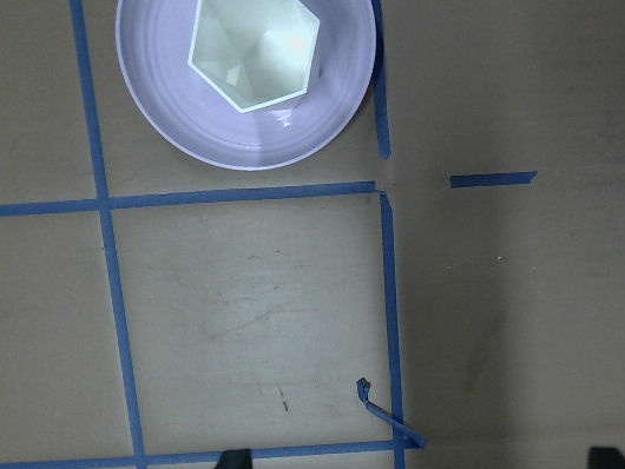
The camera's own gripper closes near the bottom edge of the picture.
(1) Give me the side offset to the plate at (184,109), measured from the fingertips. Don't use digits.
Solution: left by seventeen centimetres
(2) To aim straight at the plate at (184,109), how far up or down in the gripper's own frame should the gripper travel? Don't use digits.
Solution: up by fifteen centimetres
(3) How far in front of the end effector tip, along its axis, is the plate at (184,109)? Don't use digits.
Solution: thirty centimetres
